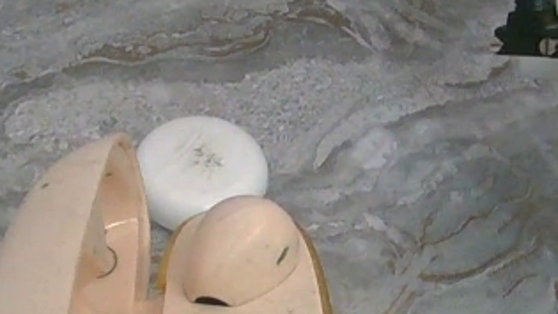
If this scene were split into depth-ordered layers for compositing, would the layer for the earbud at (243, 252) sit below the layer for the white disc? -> no
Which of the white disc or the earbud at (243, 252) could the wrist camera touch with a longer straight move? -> the white disc
